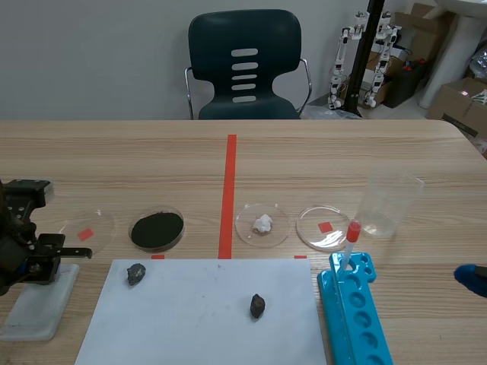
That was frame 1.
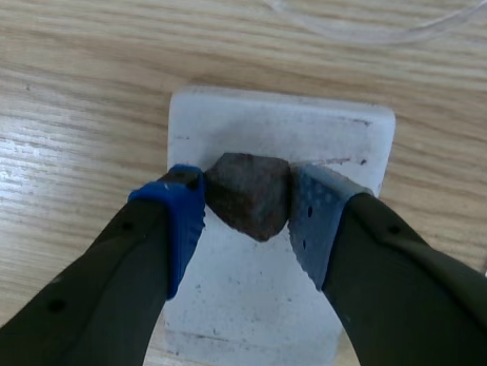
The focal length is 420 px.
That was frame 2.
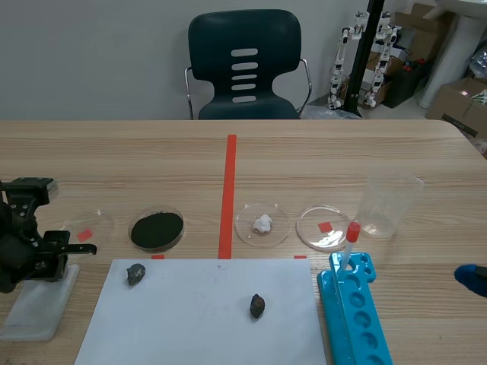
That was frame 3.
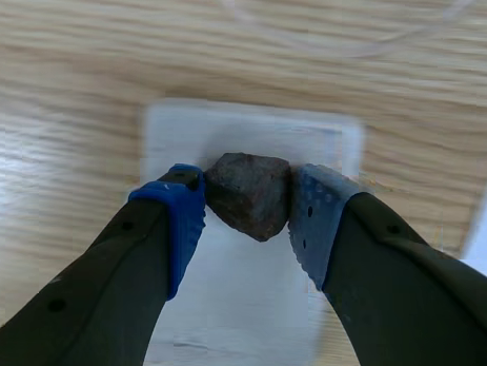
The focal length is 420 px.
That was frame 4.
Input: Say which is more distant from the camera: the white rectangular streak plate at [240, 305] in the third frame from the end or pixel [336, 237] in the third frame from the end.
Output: It would be the white rectangular streak plate at [240, 305] in the third frame from the end.
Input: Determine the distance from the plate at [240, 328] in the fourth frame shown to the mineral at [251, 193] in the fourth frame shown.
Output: It's about 51 mm.
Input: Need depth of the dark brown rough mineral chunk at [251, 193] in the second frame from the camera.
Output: Depth: 129 mm.
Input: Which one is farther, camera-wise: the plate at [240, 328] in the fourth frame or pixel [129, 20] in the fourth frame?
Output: The plate at [240, 328] in the fourth frame, it's more distant.
